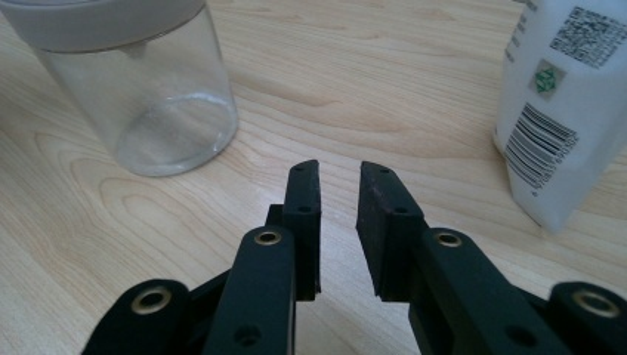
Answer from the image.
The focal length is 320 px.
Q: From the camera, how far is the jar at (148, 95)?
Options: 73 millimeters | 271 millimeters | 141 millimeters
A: 141 millimeters
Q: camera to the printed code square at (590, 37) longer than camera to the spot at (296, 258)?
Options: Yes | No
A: Yes
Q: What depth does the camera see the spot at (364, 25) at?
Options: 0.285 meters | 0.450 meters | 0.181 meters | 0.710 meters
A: 0.285 meters
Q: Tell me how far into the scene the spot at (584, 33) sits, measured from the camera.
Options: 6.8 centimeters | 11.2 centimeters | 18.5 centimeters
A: 11.2 centimeters
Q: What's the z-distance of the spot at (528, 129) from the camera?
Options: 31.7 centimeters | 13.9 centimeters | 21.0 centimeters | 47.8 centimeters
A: 13.9 centimeters
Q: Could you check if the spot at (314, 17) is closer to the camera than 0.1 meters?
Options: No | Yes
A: No
